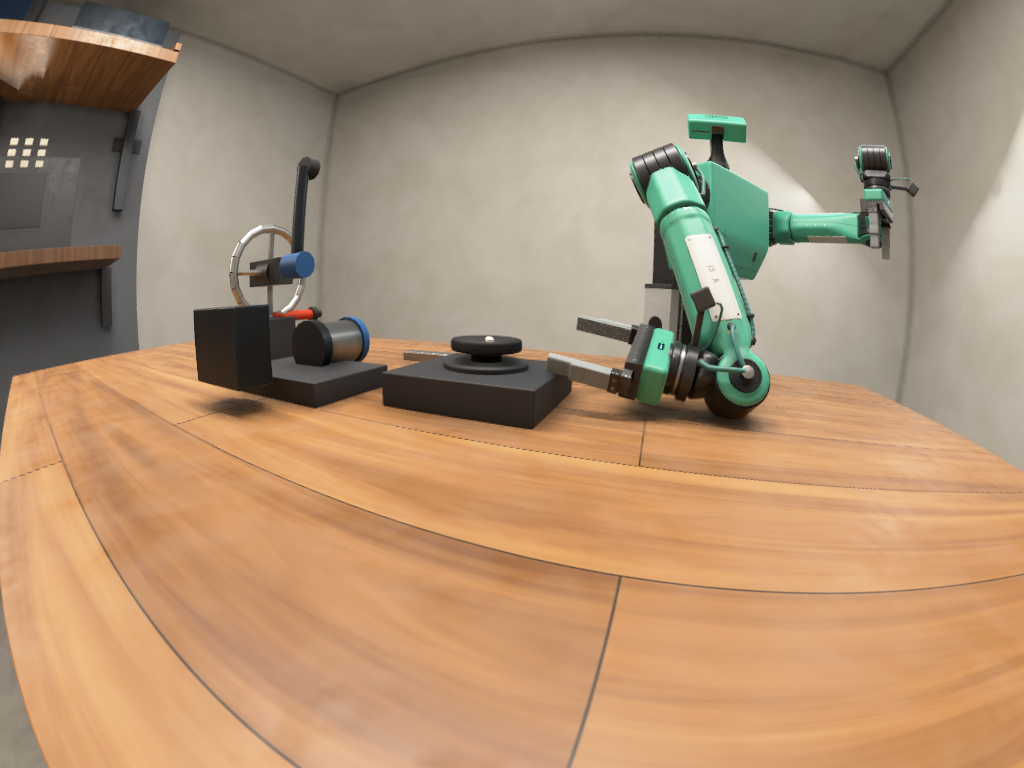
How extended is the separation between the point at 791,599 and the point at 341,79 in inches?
152.68

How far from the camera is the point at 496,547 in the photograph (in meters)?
0.19

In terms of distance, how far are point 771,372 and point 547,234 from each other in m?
1.64

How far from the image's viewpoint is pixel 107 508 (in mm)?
156

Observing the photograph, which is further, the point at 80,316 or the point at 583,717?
the point at 80,316

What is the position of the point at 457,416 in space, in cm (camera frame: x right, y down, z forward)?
(-5.6, 3.3, 40.5)

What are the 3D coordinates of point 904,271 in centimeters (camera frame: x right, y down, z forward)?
(249.3, -71.4, 156.4)

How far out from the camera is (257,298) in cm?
251.2

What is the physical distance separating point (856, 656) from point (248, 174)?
336.6 cm

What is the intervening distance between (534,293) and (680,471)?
2.29 meters

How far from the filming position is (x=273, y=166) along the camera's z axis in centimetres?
236.4

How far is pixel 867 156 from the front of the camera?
0.51m

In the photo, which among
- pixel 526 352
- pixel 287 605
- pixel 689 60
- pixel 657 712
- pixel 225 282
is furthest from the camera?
pixel 225 282

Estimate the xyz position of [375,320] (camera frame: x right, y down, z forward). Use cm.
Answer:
(-106.6, -49.6, 295.3)

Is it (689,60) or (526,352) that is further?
(689,60)

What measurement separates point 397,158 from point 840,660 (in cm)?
329.6

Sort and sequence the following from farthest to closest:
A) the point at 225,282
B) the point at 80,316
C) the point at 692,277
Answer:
the point at 225,282
the point at 80,316
the point at 692,277

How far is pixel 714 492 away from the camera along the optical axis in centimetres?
25.0

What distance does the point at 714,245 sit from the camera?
445mm

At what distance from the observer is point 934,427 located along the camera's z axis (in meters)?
0.37

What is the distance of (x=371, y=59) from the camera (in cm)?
222.0

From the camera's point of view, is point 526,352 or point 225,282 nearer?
point 526,352

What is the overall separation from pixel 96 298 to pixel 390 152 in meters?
2.31
